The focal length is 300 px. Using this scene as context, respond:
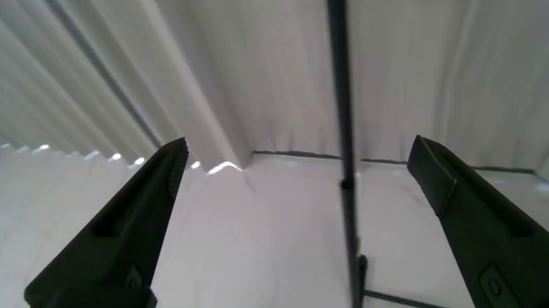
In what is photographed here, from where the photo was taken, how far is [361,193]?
1261 mm

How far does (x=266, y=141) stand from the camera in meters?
1.477

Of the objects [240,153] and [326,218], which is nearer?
[326,218]

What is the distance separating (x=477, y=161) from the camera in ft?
3.897

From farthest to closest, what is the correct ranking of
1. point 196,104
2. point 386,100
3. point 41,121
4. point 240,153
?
point 41,121 → point 240,153 → point 196,104 → point 386,100

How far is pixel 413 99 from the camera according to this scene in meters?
1.080

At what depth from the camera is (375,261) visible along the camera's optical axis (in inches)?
42.08

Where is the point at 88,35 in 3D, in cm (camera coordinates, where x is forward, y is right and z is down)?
(112.1, -71.8, -45.9)

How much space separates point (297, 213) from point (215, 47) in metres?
0.762

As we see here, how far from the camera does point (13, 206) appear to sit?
172.9 cm

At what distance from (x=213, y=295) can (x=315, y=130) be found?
0.812 metres

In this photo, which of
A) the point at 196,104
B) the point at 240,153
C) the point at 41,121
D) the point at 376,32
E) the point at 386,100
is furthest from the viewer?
the point at 41,121

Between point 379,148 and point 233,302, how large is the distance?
87.9cm

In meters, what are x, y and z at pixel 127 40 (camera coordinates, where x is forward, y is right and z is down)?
(1.097, -0.554, -0.431)

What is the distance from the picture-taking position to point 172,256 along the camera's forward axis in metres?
1.278

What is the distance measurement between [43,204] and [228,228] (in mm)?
1196

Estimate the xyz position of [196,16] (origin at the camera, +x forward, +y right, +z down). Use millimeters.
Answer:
(1046, -278, -494)

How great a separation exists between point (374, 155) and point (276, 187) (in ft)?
1.567

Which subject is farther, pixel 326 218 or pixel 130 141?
pixel 130 141

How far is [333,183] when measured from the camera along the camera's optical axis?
1.320 m

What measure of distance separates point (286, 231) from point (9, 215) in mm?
1657

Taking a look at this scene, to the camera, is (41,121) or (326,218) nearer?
(326,218)

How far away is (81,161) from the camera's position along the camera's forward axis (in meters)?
1.850
